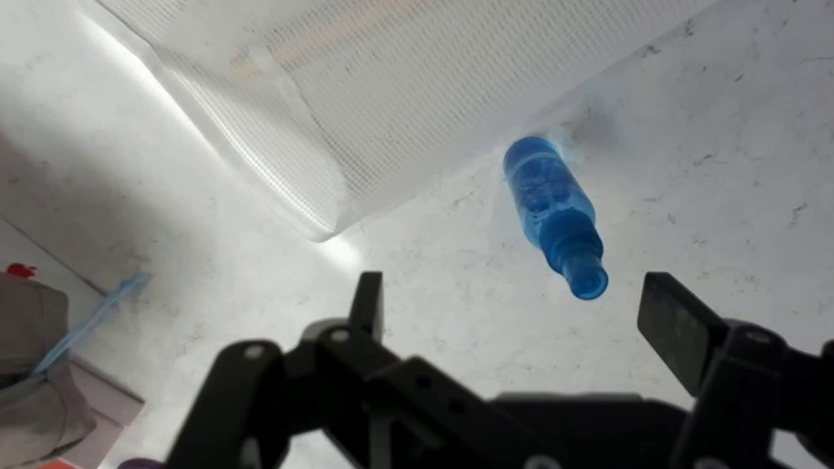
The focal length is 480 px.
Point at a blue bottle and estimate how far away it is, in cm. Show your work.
Location: (554, 207)
Edges: (527, 238), (588, 199)
Size in pixels = √((588 - 527)² + (238 - 199)²) = 72 px
Actual size ≈ 3.1 cm
Distance from the camera = focal length × actual size / size in pixels = 480 × 3.1 / 72 = 20.7 cm
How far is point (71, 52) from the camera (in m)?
0.258
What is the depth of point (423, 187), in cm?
29.0
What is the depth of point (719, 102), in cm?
26.1
